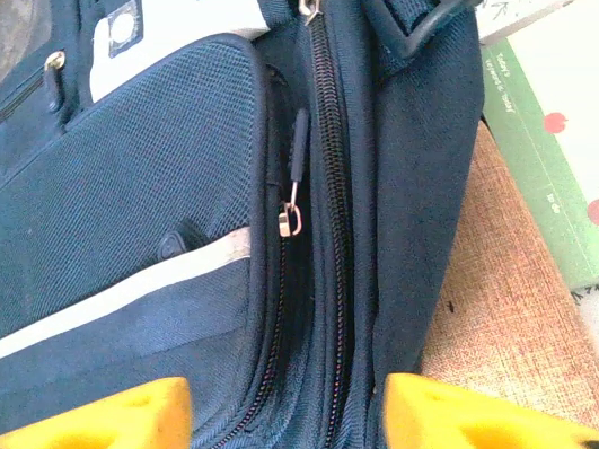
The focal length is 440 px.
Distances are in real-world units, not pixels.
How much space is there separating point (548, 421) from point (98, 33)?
0.255 m

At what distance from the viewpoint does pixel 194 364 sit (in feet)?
0.473

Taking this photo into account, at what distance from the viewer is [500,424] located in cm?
7.2

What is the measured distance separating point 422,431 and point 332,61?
0.113 meters

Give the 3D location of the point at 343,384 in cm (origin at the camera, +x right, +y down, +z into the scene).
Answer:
(1.3, 4.7, 13.1)

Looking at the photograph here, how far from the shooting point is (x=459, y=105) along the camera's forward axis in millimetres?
134

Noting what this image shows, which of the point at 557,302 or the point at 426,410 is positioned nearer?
the point at 426,410

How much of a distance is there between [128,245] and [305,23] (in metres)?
0.106

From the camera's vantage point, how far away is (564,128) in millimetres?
166

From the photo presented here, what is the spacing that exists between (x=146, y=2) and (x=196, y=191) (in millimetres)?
119

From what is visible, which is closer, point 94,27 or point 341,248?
point 341,248

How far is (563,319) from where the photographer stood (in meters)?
0.129

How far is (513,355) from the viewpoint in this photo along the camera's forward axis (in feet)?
0.431

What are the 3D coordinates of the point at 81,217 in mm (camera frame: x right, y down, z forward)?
(-96, -3, 190)

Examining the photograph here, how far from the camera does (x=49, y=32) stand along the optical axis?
261 millimetres

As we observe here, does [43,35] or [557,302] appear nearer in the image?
[557,302]

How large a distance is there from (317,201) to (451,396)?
73 millimetres

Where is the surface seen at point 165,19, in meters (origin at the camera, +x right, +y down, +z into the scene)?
(-0.063, -0.096, 0.204)

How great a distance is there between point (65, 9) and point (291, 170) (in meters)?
0.203

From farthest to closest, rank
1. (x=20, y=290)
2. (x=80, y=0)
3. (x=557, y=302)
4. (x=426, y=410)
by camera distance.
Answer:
(x=80, y=0) > (x=20, y=290) > (x=557, y=302) > (x=426, y=410)

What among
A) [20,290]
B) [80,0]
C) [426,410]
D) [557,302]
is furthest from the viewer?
[80,0]

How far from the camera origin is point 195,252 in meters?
0.145

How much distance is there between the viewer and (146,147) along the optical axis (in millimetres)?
179
